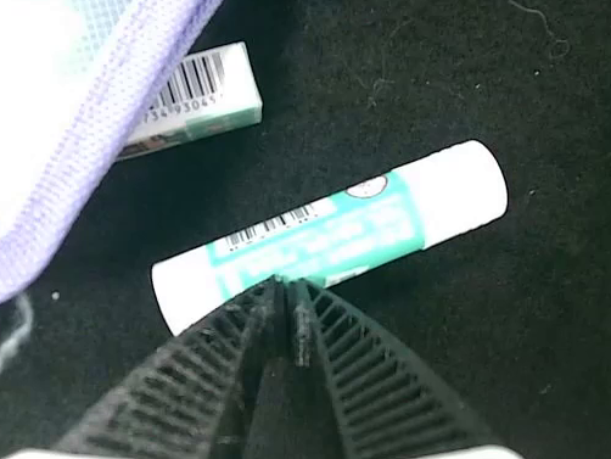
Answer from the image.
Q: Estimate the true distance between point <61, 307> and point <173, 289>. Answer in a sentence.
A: It comes to 4.0 centimeters.
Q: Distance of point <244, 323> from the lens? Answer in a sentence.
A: The camera is 11.9 centimeters from point <244, 323>.
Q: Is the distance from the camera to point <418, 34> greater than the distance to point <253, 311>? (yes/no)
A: Yes.
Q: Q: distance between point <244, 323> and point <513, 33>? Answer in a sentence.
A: I get 12.5 centimeters.
